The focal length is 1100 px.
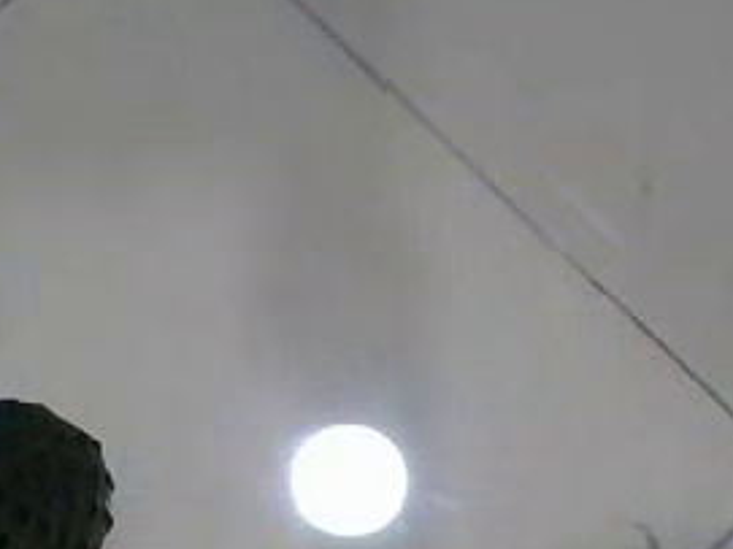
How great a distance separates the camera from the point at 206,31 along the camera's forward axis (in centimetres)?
68.5

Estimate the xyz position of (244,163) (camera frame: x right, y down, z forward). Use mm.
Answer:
(-73, -65, 665)

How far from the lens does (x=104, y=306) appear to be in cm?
65.5

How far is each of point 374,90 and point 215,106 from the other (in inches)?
3.81

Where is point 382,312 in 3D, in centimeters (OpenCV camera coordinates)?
(0.9, 2.3, 63.9)

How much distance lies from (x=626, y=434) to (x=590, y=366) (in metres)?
0.04

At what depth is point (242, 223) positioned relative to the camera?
25.89 inches

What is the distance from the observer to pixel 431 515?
610 millimetres

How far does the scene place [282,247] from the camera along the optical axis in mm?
652

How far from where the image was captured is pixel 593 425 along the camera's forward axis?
61.3 cm

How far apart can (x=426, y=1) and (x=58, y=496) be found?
24.27 inches

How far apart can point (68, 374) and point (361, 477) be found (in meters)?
0.18

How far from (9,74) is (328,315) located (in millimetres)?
252

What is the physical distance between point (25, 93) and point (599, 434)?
0.40m

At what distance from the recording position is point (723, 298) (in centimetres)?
62.2

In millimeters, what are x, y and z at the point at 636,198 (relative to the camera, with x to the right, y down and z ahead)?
(156, -43, 639)

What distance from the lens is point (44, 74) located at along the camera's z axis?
69.0 centimetres

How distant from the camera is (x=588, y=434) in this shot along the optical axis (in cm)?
61.3
